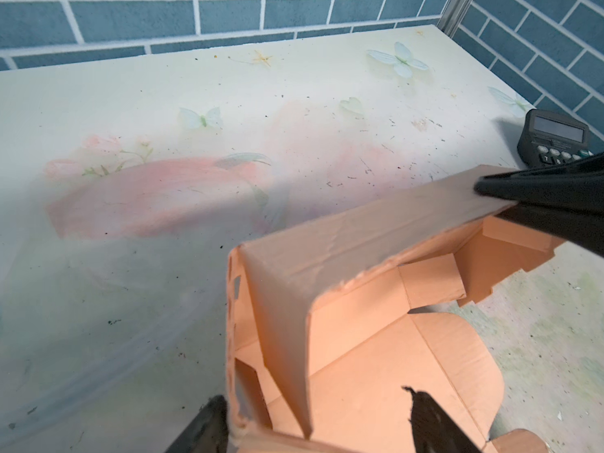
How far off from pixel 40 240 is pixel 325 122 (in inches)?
11.56

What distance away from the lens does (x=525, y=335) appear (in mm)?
246

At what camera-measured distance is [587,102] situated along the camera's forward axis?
1.694 feet

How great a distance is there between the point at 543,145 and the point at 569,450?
0.374 m

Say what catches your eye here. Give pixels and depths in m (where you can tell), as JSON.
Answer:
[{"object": "bent side wall", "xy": [276, 318]}, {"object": "black calculator", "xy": [553, 139], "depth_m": 0.406}]

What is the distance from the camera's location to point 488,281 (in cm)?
20.5

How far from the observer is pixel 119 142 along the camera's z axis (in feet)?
0.897

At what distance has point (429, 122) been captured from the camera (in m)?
0.410

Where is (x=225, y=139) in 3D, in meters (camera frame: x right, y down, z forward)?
(-0.080, -0.084, 0.303)

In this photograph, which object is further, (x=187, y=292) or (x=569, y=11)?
(x=569, y=11)

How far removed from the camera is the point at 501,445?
0.171 metres

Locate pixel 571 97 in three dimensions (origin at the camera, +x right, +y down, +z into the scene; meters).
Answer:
(0.538, -0.239, 0.534)

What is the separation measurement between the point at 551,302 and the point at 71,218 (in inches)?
17.96

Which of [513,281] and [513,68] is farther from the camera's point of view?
[513,68]

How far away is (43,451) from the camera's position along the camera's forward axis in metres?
0.149

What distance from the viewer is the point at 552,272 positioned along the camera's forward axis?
297 millimetres

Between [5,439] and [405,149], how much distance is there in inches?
16.34

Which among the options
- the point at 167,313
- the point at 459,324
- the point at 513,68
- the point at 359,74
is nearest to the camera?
the point at 167,313
